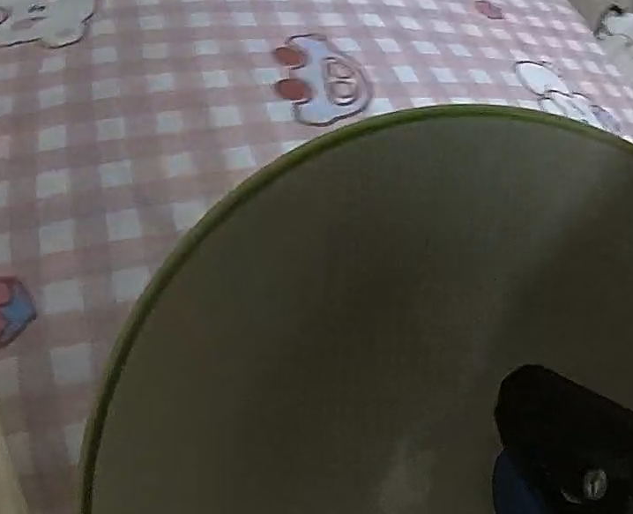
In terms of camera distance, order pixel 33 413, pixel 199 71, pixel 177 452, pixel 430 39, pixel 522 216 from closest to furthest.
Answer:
pixel 177 452, pixel 522 216, pixel 33 413, pixel 199 71, pixel 430 39

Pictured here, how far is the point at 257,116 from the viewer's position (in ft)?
0.728

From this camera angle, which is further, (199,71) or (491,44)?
(491,44)

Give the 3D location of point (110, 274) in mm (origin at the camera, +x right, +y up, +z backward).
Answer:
(-68, -5, -169)

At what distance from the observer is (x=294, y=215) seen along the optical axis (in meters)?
0.079

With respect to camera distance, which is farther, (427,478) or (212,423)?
(427,478)

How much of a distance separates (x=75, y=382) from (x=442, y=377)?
10.7cm

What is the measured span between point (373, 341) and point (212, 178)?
12.2cm

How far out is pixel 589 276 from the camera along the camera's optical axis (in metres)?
0.096

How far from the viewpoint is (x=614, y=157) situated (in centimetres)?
8.5

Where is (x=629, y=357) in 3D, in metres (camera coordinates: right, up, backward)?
(0.064, -0.020, -0.097)

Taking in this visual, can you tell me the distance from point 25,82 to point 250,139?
0.350 feet

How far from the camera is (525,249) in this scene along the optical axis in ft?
0.315

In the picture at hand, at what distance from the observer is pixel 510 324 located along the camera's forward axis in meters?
0.103

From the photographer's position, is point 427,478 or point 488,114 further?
point 427,478

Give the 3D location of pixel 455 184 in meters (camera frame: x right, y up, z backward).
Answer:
(0.023, 0.012, -0.089)

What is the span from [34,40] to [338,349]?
22.4 cm

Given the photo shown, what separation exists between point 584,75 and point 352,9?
16.4cm

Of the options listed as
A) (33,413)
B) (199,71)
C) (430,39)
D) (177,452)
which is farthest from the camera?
(430,39)

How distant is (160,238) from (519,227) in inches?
4.94

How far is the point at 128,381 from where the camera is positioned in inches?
2.48

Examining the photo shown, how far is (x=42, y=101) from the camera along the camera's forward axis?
20.1 cm

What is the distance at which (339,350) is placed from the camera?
0.308 feet
